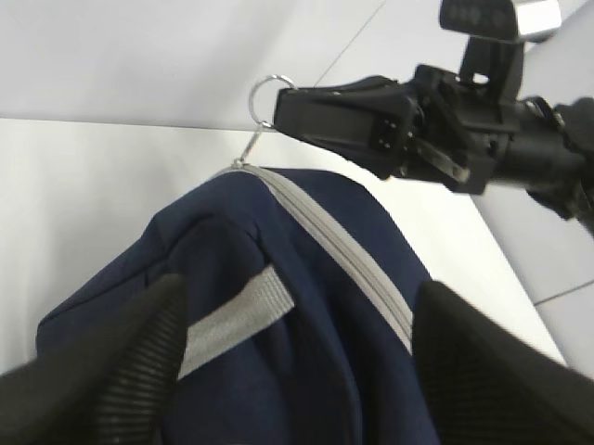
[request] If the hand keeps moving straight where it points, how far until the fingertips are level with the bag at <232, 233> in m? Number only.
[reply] 0.072
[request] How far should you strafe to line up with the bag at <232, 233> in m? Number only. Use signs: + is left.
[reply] +0.030
